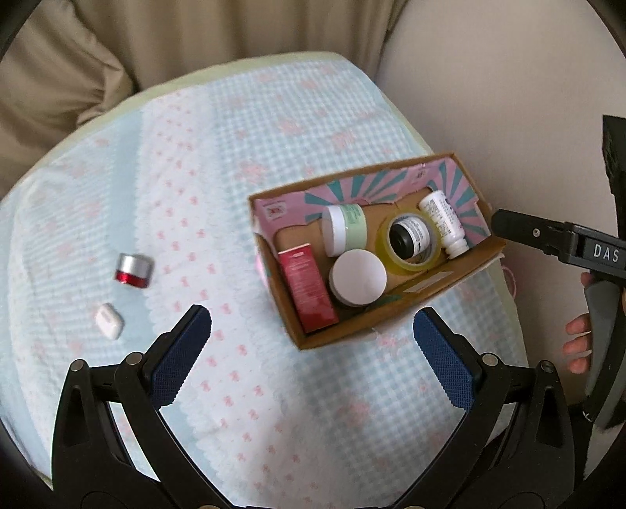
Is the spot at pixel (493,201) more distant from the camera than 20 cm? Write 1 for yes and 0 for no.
1
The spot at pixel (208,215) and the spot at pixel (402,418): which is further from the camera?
the spot at pixel (208,215)
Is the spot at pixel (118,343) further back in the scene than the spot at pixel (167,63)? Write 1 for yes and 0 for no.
0
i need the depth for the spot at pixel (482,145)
45.5 cm
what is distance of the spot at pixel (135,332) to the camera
29.3 cm
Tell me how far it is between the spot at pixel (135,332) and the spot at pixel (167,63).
74.4 cm
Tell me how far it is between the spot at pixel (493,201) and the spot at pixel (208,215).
64.6 cm
